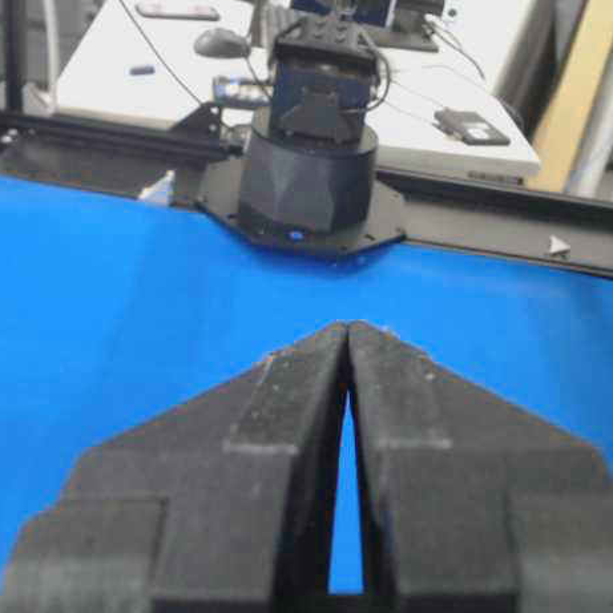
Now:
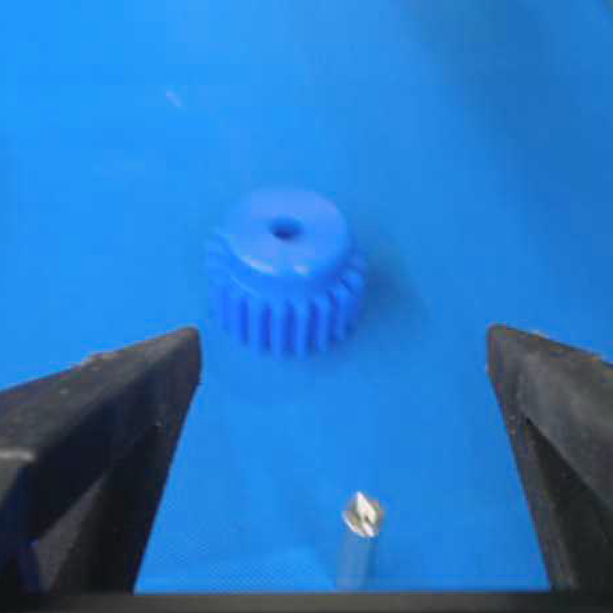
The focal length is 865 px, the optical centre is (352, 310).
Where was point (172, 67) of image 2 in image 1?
hidden
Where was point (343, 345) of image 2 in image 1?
out of view
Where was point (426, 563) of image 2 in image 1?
out of view
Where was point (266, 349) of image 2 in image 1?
out of view
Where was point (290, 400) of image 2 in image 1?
out of view
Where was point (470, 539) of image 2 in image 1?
out of view
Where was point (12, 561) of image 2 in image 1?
on the gripper
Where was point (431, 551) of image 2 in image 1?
out of view
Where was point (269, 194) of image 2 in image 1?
hidden
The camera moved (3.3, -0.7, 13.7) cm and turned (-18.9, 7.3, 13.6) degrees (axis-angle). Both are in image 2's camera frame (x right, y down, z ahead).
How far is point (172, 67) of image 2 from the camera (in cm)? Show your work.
In image 1: hidden, so can't triangulate
Depth by eye ≈ 48.4 cm
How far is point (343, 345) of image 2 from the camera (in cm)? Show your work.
In image 1: out of view, so can't triangulate
Depth by eye ≈ 35.7 cm
